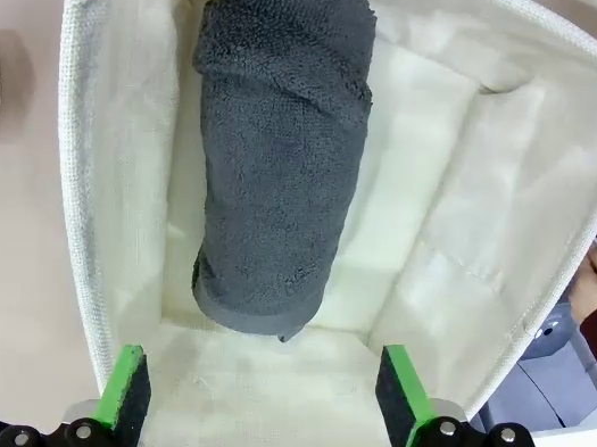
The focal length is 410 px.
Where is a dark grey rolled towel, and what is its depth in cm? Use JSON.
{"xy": [282, 156], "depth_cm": 17.0}
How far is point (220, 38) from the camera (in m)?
0.146
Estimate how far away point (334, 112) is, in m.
0.158
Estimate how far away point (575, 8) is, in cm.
18.1
